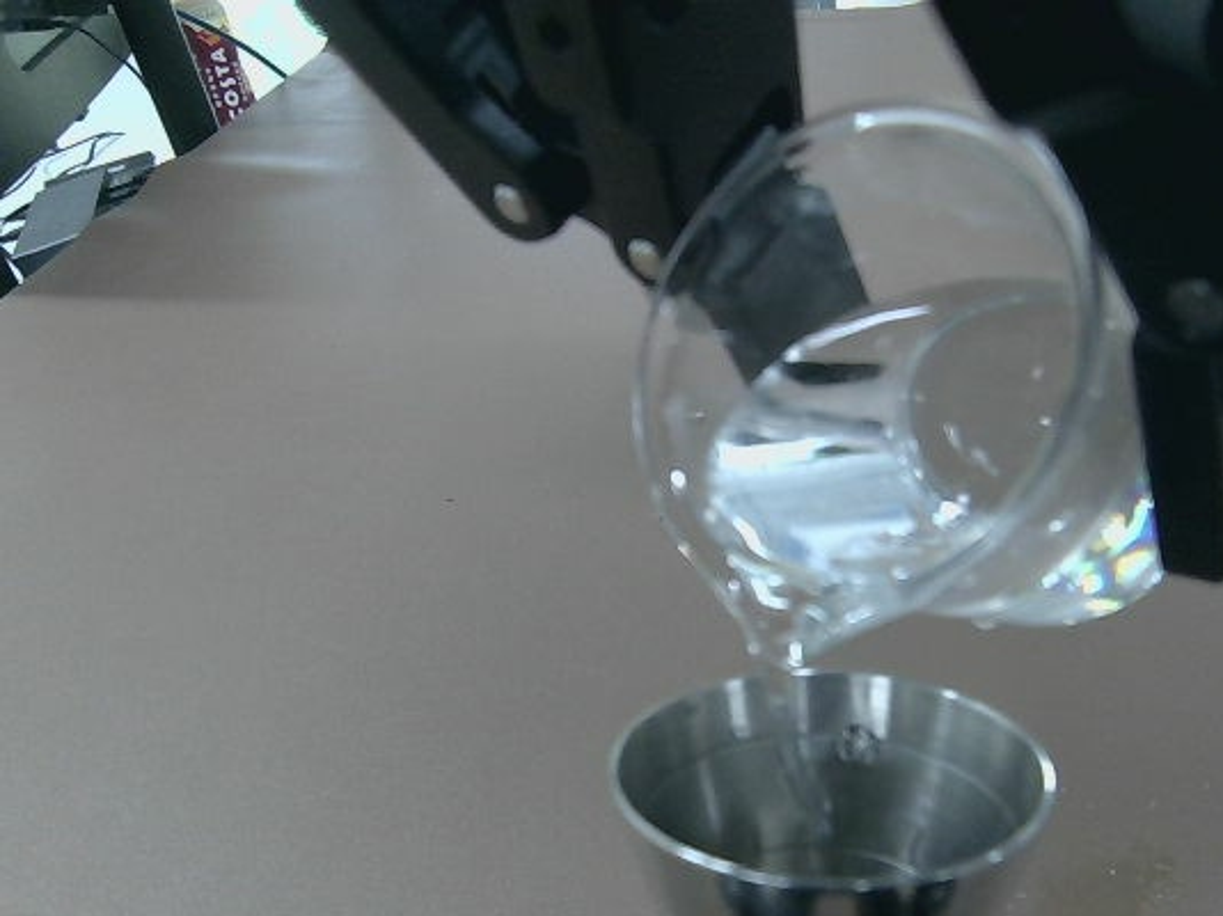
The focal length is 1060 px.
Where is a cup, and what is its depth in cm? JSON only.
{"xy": [837, 823], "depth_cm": 13.2}
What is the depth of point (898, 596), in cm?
10.2
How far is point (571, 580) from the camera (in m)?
0.417
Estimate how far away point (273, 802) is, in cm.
34.3
